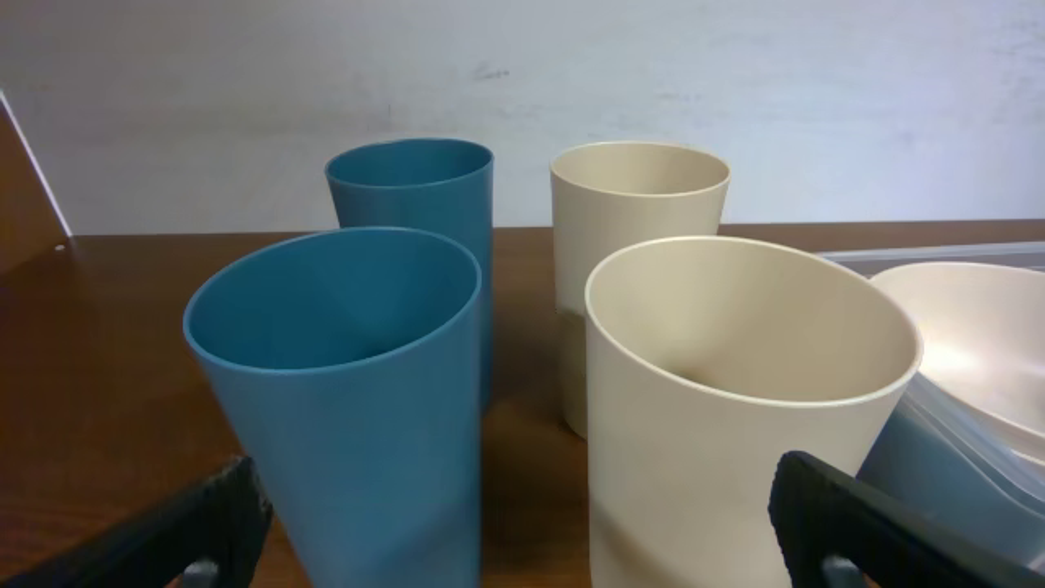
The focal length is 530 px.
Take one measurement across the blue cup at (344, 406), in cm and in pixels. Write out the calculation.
Real size ≈ 7.4 cm
Endpoints: (222, 406), (478, 408)
Size in pixels = sqrt((478 - 222)^2 + (408 - 406)^2) = 256 px
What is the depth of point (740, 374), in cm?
20.6
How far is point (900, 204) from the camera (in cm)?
61.0
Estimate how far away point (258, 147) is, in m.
0.587
